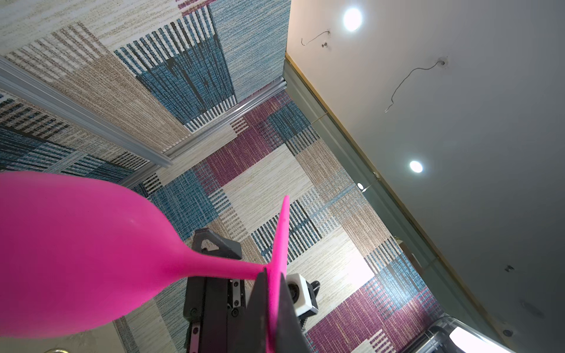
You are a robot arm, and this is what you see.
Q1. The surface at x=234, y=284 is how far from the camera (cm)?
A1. It's 24.9 centimetres away.

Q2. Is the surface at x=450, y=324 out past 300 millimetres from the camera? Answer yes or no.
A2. yes

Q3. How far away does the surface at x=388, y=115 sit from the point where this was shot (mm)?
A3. Somewhere near 1896 millimetres.

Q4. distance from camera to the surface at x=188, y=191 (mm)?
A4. Around 791 millimetres.

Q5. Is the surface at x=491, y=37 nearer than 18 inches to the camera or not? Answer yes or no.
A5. no

